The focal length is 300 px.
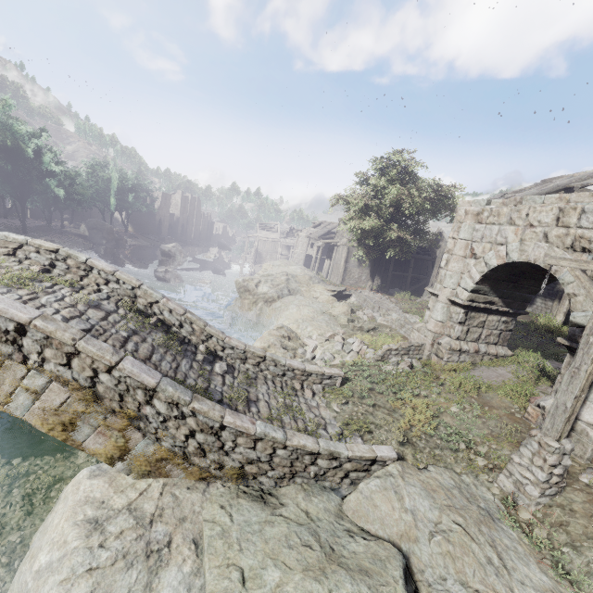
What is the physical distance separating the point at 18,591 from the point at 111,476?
1713 millimetres

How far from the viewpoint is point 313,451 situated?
6309 millimetres

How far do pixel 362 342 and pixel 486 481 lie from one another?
284 inches

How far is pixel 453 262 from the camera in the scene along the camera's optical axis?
1150 centimetres

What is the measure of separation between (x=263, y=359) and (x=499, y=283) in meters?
8.81

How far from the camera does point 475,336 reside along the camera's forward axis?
11.5 m

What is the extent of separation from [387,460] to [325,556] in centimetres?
264

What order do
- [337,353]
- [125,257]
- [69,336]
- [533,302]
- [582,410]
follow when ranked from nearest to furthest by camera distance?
[69,336] < [582,410] < [337,353] < [533,302] < [125,257]

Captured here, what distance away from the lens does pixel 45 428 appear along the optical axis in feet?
17.1

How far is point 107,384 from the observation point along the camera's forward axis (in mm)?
5246

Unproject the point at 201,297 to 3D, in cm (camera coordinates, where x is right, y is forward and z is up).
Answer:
(-857, 2675, -13)

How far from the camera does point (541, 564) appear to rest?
5016 millimetres

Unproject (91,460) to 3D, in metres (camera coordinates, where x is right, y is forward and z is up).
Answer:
(-5.10, 7.37, -4.07)

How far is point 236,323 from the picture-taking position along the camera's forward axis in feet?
67.7

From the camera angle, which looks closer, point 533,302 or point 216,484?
point 216,484

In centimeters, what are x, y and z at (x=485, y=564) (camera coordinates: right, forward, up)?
(304, 477, -432)

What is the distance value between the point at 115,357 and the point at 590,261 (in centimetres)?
892

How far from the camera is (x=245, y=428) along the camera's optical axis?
5.88 m

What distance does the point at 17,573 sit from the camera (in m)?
4.77

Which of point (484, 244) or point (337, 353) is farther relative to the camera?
point (337, 353)

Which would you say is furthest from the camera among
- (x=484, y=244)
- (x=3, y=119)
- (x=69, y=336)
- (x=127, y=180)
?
(x=127, y=180)

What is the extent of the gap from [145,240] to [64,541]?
63.9m

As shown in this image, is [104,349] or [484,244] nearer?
[104,349]
